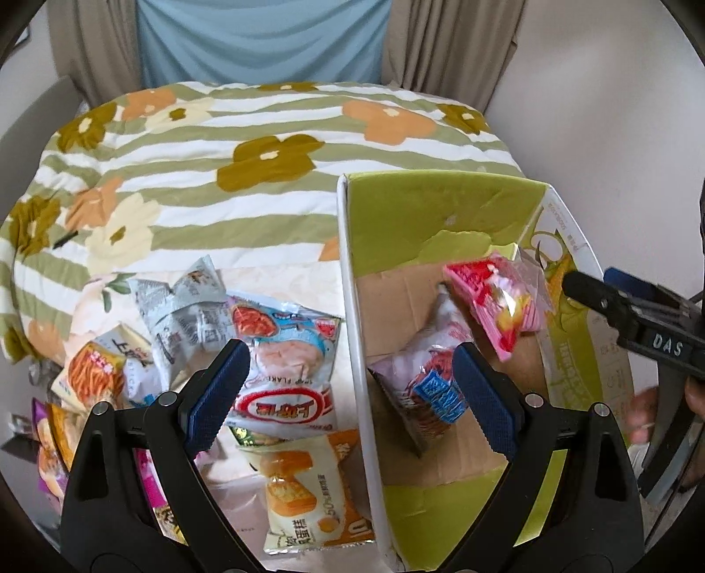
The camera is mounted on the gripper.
<question>What depth would a depth sensor at the camera report for point (414,397)? (in centimeters)</question>
<answer>About 18.4 cm.</answer>
<question>Which is nearer in depth, point (256,62) or point (417,310)?</question>
<answer>Point (417,310) sits closer.</answer>
<question>Let me know the depth of point (416,232). (in centimeters)</question>
<answer>Estimated at 27.7 cm.</answer>
<question>Estimate the distance that separates point (256,62) and point (448,338). (in centimeters)</question>
<answer>140.9 cm</answer>
<question>Give me the range from the camera to point (448,338). (in centimeters)</question>
<answer>Around 19.6 cm.</answer>
<question>Tell me the distance from the viewpoint to point (346,119). (in centimeters)</question>
<answer>Estimated at 72.2 cm.</answer>
